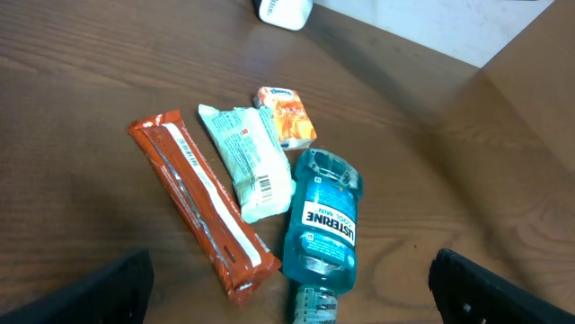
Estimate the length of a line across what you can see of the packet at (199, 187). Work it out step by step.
Physical size ~ 17.5 cm
Endpoints: (156, 115), (258, 286)
Apparent size = sqrt((258 - 156)**2 + (286 - 115)**2) = 199 px
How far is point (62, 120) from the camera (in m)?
0.238
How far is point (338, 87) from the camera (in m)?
0.467
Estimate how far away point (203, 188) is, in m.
0.249
